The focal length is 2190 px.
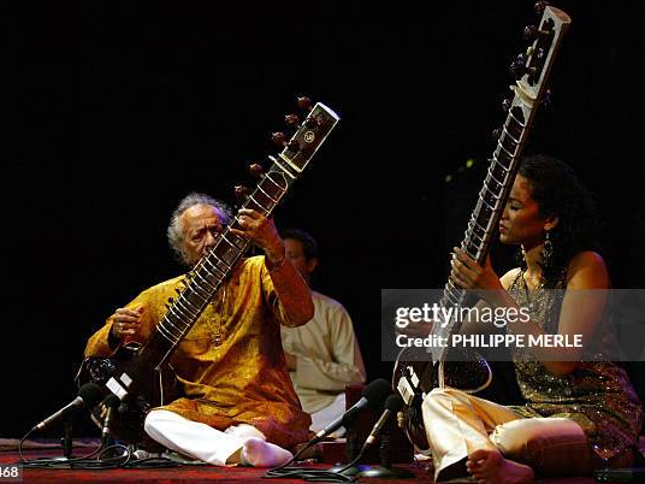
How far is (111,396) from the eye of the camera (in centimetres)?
852

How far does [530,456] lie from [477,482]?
231mm

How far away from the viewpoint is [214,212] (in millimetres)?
9381

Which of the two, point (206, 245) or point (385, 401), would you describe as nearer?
point (385, 401)

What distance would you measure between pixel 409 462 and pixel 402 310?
902 millimetres

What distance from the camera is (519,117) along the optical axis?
6.91 m

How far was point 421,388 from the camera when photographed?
7.36 m

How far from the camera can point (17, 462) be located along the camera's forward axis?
894 cm

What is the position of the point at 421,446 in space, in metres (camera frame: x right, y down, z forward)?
(0.34, 0.69, 7.46)

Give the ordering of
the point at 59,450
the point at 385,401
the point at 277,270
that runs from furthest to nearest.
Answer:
the point at 59,450
the point at 277,270
the point at 385,401

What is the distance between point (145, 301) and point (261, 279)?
71 cm

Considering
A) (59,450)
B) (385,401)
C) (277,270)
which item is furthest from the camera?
(59,450)

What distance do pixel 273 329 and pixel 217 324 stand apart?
0.24m

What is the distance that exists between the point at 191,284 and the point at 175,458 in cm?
69

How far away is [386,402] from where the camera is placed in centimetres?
681

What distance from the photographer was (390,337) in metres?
13.6

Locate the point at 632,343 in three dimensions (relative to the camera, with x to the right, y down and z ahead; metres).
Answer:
(1.77, 0.58, 12.54)

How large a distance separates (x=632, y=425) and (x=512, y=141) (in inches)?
40.0

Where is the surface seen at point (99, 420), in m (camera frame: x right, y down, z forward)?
(-0.92, 0.73, 8.99)

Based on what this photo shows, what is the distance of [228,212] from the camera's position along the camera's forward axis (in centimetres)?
968

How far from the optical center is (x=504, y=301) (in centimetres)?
678

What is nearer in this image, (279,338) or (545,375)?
(545,375)
